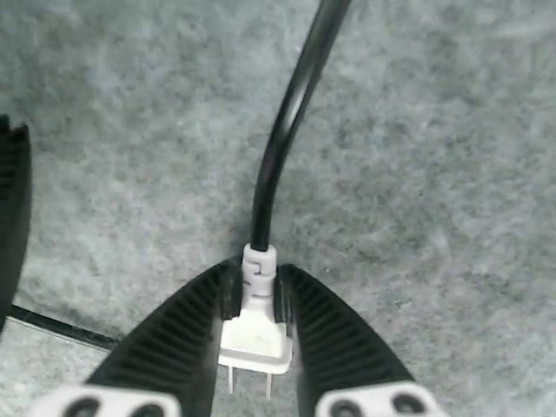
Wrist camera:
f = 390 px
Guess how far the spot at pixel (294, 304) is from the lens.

10.3 cm

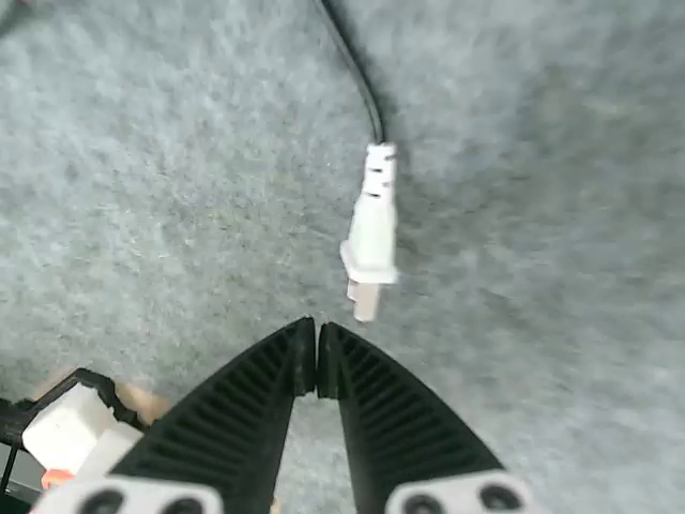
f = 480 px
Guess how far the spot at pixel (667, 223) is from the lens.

14.0 cm

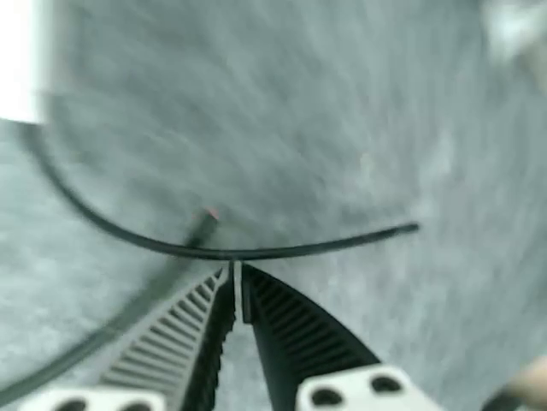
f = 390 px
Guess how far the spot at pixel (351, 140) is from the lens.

12.2 cm

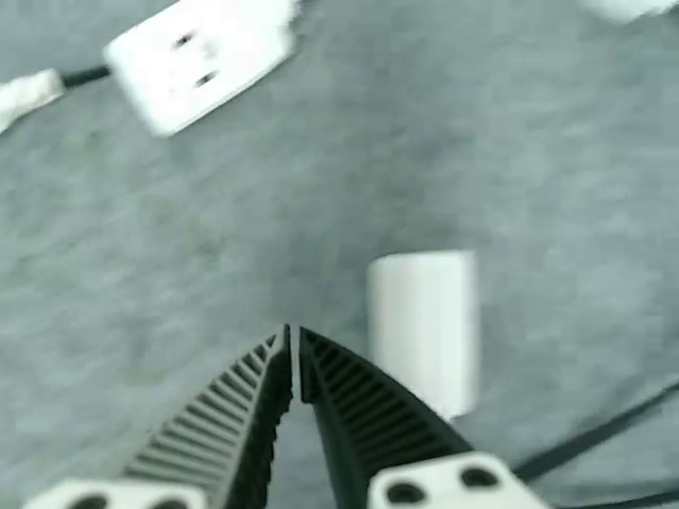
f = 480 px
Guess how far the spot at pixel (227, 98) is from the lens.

16.3 cm

